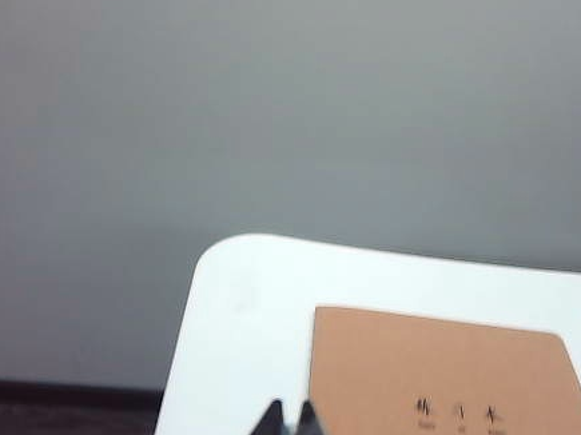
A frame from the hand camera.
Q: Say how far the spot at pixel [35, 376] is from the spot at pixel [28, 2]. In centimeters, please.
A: 69.7cm
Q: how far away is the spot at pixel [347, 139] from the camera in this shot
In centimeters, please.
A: 82.6cm
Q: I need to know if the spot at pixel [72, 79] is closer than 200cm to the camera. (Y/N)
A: Y
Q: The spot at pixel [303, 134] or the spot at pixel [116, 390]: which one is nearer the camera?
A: the spot at pixel [303, 134]
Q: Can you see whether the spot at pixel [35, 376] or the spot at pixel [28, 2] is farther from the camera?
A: the spot at pixel [35, 376]
